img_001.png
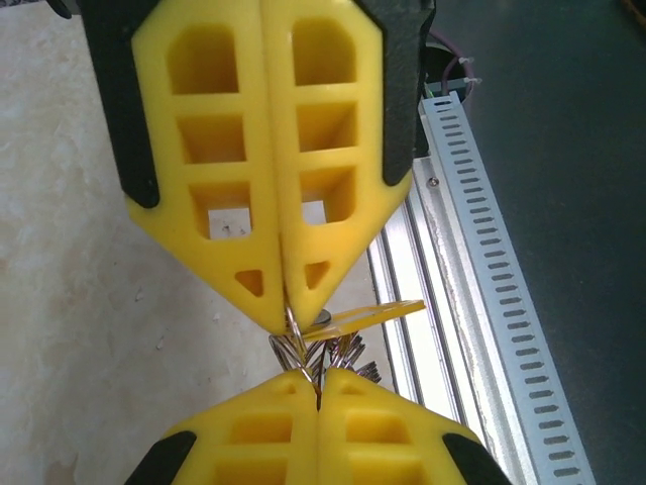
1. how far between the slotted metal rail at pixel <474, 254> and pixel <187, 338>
Approximately 26.8 cm
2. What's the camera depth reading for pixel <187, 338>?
Approximately 35.0 cm
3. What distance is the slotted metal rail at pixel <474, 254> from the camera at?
Approximately 35.8 cm
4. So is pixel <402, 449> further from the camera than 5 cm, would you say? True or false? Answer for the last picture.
True
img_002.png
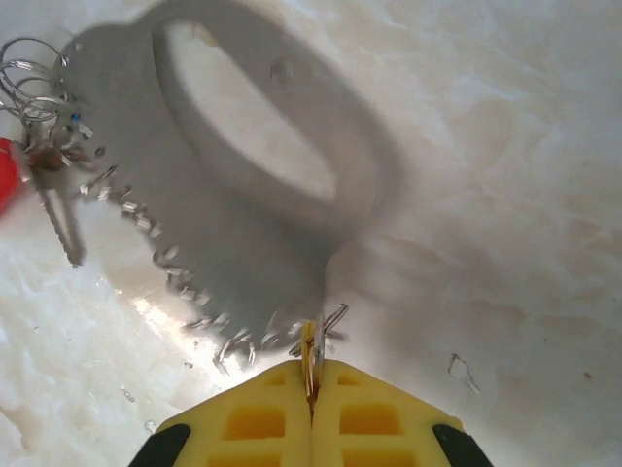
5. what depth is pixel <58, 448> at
Approximately 16.0 cm
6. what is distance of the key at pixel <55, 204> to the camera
Approximately 16.3 cm
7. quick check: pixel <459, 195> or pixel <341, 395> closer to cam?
Pixel <341, 395>
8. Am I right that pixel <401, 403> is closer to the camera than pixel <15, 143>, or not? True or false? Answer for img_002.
True
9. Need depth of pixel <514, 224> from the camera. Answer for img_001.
Approximately 36.5 cm
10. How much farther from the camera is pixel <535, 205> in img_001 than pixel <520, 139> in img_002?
23.1 cm
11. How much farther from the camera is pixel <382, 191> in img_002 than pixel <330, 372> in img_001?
5.7 cm
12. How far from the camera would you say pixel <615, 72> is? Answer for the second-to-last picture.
Approximately 41.6 cm
